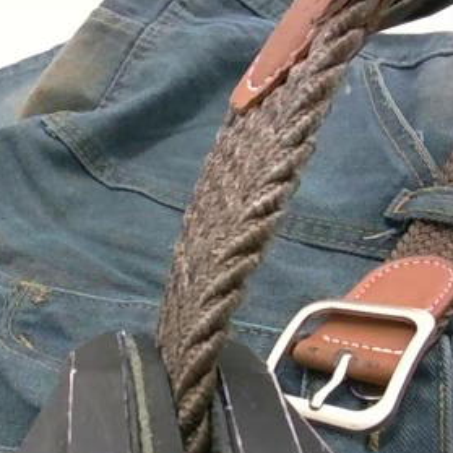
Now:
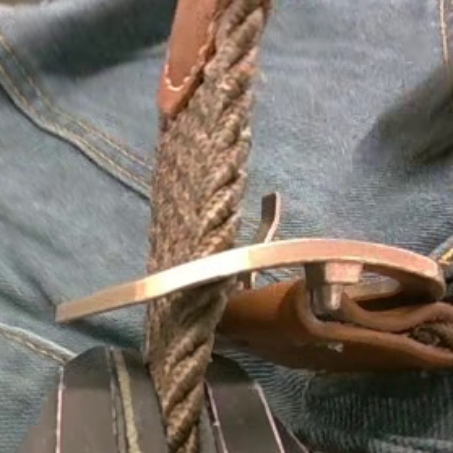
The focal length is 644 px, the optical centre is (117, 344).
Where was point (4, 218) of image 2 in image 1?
[105, 243]
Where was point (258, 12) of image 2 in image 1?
moved
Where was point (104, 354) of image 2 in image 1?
on the gripper
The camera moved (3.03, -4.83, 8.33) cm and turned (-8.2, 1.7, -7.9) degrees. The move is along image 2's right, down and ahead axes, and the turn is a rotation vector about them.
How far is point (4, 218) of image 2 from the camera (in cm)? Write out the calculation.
In image 1: (105, 243)
Lens distortion: small
Without the rotation = (105, 243) rotated by (8.2, -1.7, 7.9) degrees = (106, 144)
Parallax in x = 106 - 4 = 102 px
Pixels from centre = 106 - 117 = -11 px
Depth = (focal length * move right - pixels from centre * move ahead) / parallax = (644 * 3.03 - (-11) * 8.33) / 102 = (1951.32 - (-91.63)) / 102 = 2042.95 / 102 = 20.0 cm
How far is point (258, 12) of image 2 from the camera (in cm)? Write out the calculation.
In image 1: it moved, so can't triangulate
Estimated depth ≈ 7.4 cm
